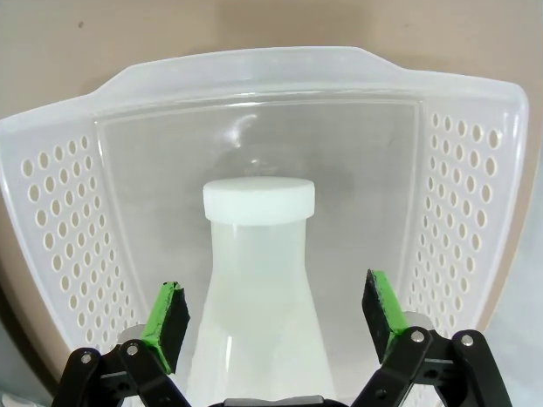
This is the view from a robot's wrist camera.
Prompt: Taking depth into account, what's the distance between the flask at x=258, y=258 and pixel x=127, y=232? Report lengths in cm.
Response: Roughly 10 cm.

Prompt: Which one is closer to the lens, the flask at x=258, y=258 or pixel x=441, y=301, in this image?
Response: The flask at x=258, y=258, it seems.

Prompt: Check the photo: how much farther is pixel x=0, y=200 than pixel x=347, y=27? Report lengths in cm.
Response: About 3 cm further away.

